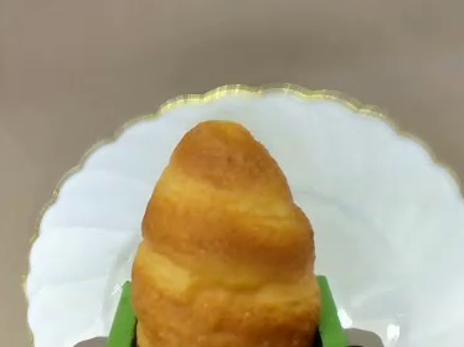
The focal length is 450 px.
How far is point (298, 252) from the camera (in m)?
0.112
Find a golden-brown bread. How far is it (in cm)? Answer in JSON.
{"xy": [227, 273], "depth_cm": 10.7}
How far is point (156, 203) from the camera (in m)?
0.115
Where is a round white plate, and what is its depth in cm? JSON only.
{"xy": [402, 236], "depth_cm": 17.5}
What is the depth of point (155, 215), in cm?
11.5
